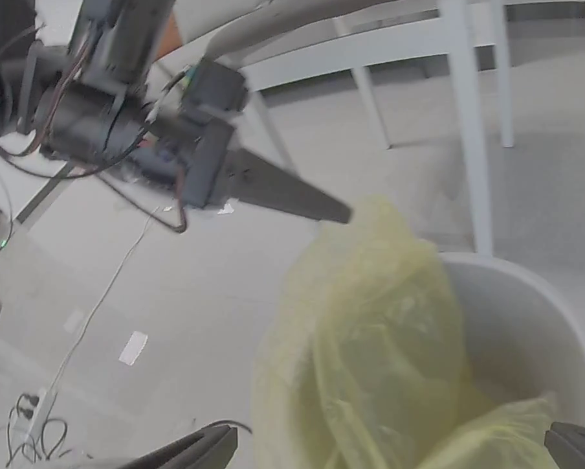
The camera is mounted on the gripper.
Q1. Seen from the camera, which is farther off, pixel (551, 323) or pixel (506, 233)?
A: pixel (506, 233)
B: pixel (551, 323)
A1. A

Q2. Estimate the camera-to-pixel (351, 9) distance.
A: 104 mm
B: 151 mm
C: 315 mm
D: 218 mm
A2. C

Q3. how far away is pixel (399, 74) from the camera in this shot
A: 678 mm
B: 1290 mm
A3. B

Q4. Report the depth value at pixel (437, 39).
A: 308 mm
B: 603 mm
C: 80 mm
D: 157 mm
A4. A

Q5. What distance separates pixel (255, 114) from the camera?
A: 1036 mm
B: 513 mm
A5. B

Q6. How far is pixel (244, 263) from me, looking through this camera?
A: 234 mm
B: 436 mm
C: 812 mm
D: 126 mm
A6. C

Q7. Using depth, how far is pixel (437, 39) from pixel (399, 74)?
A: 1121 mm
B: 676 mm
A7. A

